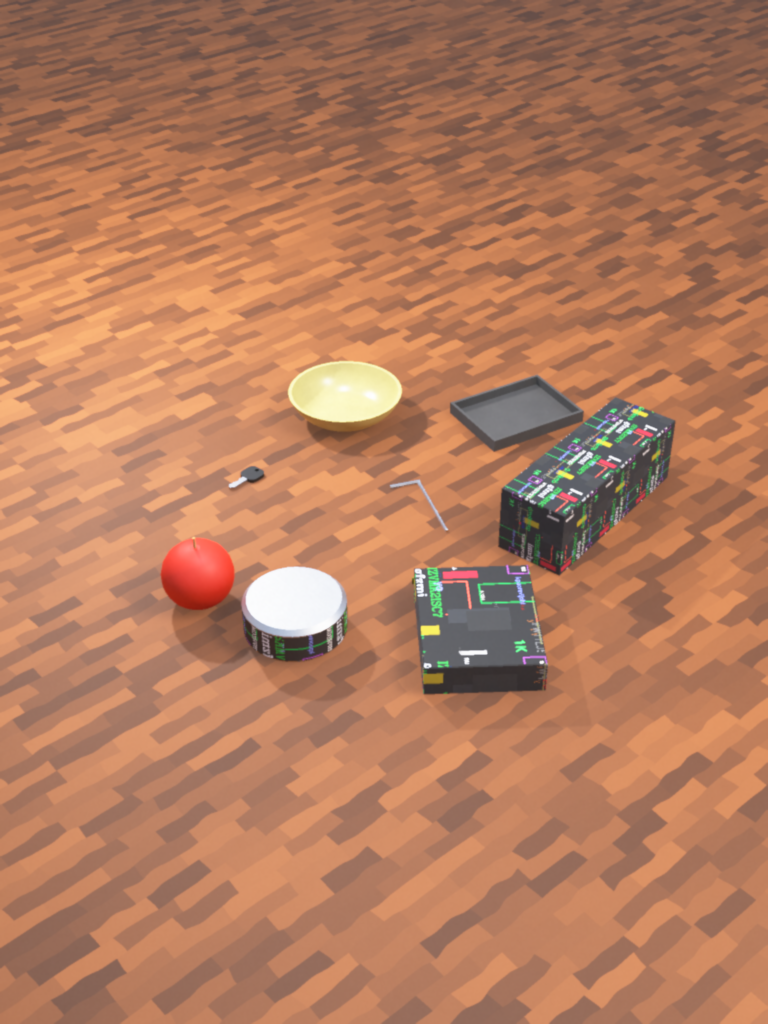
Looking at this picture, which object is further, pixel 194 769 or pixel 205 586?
pixel 205 586

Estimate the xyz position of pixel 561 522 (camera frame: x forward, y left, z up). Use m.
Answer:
(1.156, -0.148, -0.009)

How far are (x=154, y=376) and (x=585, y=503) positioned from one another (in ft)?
1.69

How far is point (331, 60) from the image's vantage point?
2.22m

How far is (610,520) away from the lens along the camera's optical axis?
123.3cm

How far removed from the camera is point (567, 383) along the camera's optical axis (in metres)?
1.44

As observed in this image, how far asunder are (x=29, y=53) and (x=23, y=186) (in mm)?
530

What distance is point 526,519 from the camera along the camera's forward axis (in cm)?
118.1

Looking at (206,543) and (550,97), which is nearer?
(206,543)

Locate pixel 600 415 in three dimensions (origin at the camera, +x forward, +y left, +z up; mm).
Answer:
(1271, -199, 89)

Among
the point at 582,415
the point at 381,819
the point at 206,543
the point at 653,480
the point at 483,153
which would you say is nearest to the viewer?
the point at 381,819

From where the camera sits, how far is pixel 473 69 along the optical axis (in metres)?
2.19

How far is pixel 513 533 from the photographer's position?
1200 mm

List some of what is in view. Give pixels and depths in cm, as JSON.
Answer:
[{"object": "bowl", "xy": [345, 395], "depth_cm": 141.3}, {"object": "hex key", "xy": [426, 496], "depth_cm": 127.8}]

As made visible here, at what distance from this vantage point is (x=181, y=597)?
1.13m

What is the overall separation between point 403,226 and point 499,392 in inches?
16.25

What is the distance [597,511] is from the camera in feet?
3.94

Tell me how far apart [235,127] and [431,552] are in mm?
1013
